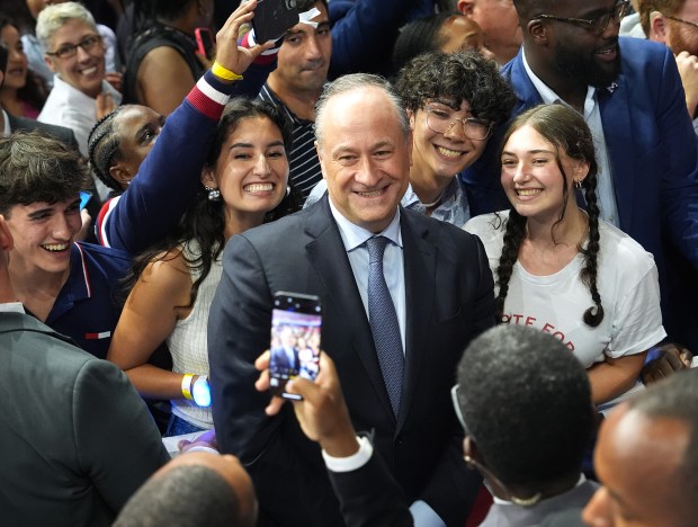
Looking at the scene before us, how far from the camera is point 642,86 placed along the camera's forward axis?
12.5 feet

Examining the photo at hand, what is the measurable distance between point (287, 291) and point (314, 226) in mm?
220

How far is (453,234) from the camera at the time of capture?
2949mm

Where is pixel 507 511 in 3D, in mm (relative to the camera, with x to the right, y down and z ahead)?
(311, 488, 2088)

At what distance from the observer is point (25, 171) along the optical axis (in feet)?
10.7

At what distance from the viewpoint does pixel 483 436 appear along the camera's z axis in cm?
204

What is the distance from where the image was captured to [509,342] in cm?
208

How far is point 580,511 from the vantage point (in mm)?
2008

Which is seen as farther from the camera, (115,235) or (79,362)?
(115,235)

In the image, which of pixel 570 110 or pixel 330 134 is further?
pixel 570 110

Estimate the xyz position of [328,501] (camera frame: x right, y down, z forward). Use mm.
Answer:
(-54, 617, 2754)

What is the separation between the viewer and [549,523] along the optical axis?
2.00 meters

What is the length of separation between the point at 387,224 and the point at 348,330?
0.35 m

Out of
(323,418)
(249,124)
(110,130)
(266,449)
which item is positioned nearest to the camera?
(323,418)

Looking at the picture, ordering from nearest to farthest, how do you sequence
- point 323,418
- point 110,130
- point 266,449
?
point 323,418
point 266,449
point 110,130

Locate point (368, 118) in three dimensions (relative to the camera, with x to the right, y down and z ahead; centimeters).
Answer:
(5, -39, 287)

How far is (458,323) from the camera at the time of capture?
284cm

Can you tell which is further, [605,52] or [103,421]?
[605,52]

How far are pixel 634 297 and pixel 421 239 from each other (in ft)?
2.68

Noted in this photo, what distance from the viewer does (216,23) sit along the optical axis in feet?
20.0

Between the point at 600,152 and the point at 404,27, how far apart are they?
1.17 meters

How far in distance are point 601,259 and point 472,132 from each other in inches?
25.5

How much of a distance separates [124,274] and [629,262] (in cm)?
164
